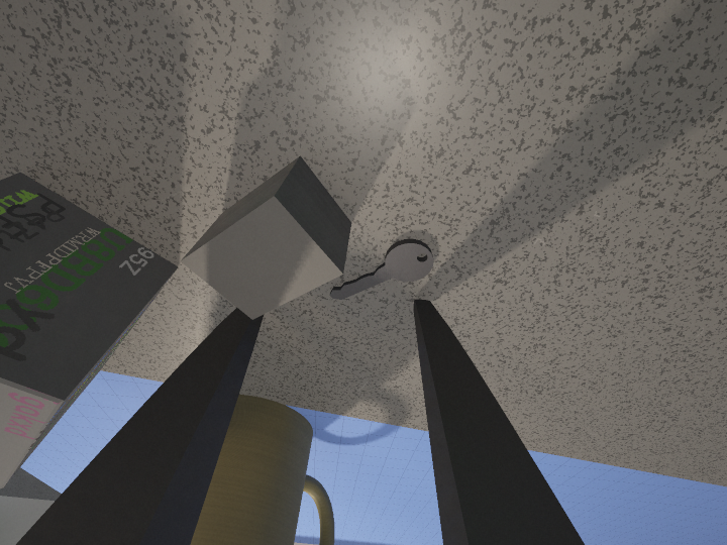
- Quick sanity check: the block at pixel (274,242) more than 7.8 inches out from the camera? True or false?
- false
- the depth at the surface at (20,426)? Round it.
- 4 inches
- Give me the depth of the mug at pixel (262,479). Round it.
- 6 inches
